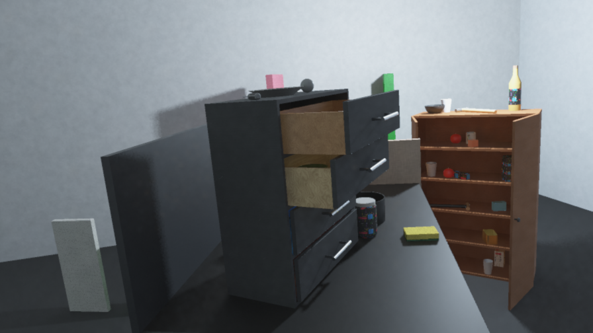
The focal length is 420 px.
Seen from the camera, the ball near x=308, y=85 lies at a depth of 1.26m.
From the viewpoint of this photo, the spot at pixel x=323, y=294 is 1.13m away.
The camera sees the plate near x=277, y=92 at a depth of 1.13m.
